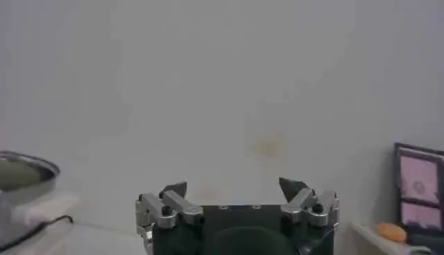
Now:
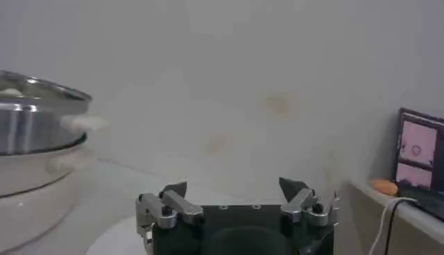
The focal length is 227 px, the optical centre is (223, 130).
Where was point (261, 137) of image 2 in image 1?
[253, 185]
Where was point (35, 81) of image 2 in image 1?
[3, 155]
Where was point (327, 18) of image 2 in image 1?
[308, 59]
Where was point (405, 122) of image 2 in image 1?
[402, 158]
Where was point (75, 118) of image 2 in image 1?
[31, 206]
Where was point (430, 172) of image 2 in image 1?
[438, 211]
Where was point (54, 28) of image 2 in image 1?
[32, 87]
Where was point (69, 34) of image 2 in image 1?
[48, 92]
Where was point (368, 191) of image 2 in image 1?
[373, 239]
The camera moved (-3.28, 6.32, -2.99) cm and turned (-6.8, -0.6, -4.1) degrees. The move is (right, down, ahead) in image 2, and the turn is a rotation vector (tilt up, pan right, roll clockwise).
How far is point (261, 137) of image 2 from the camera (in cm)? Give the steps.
Match in image 1: (253, 185)
Lens distortion: small
Without the rotation = (253, 185) rotated by (6.8, 0.6, 4.1) degrees = (252, 159)
Parallax in y = 159 − 137 = 22 px
Pixels from centre = 159 − 130 = 29 px
Depth = (focal length × move down − pixels from centre × move ahead) / parallax = (227 × 6.32 − 29 × (-2.99)) / 22 = (1434.64 − (-86.71)) / 22 = 1521.35 / 22 = 69.2 cm
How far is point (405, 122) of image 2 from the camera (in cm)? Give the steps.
Match in image 1: (402, 158)
Lens distortion: small
Without the rotation = (402, 158) rotated by (6.8, 0.6, 4.1) degrees = (402, 144)
Parallax in y = 144 − 122 = 22 px
Pixels from centre = 144 − 130 = 14 px
Depth = (focal length × move down − pixels from centre × move ahead) / parallax = (227 × 6.32 − 14 × (-2.99)) / 22 = (1434.64 − (-41.86)) / 22 = 1476.5 / 22 = 67.1 cm
